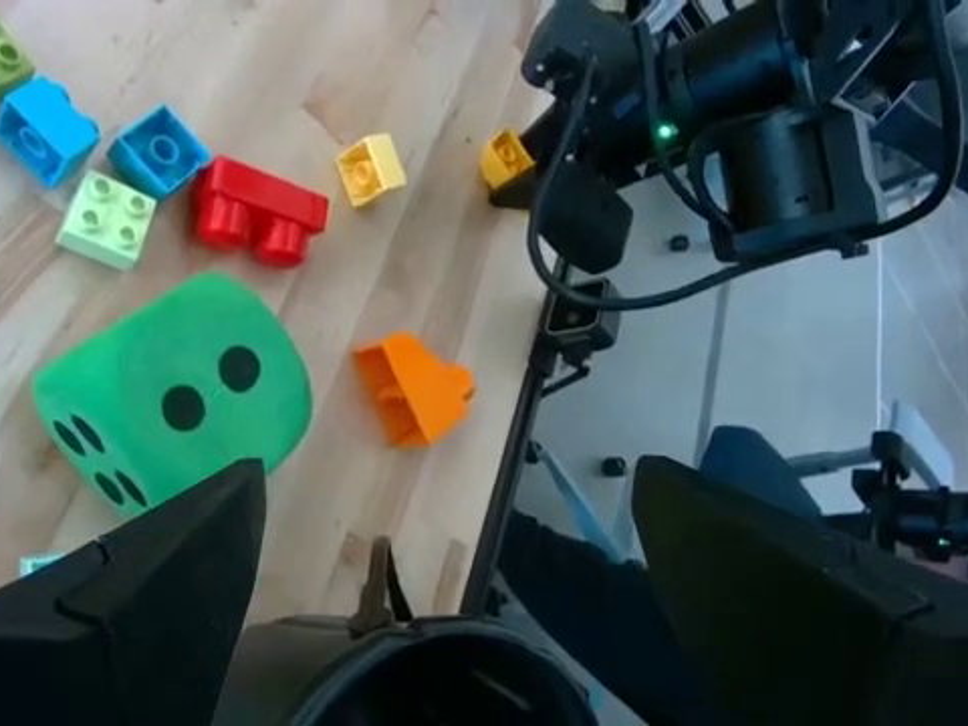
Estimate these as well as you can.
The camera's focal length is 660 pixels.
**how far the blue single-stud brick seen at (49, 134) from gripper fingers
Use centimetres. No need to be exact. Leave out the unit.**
24

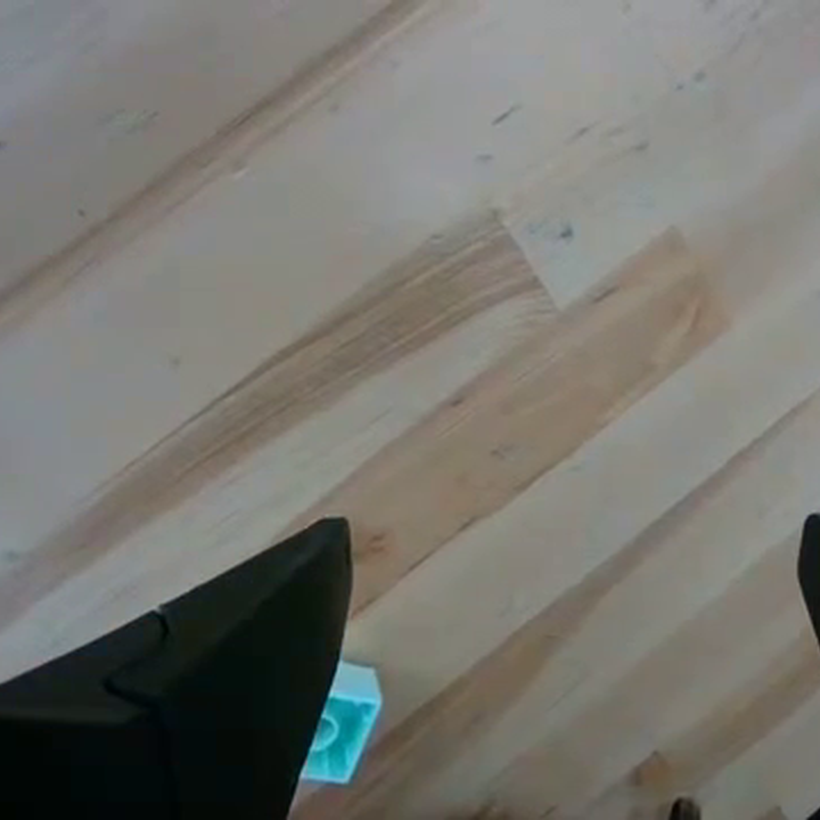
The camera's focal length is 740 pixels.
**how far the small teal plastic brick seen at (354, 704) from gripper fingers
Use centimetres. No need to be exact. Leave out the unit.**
16

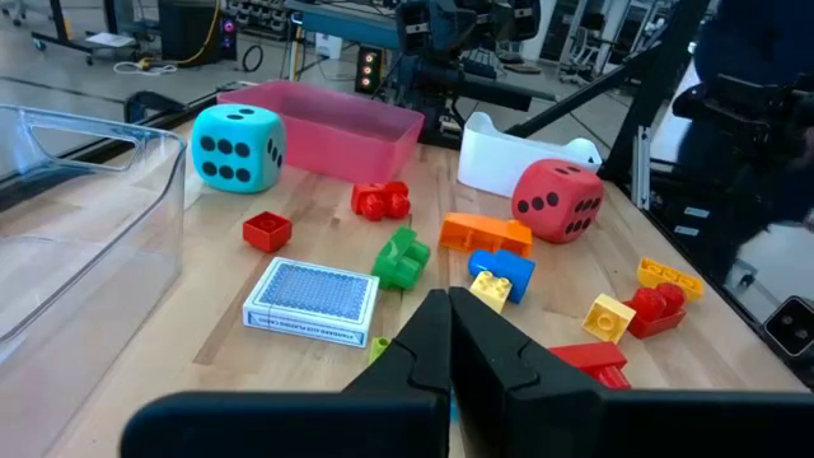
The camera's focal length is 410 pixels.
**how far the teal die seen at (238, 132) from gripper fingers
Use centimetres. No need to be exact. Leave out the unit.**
39

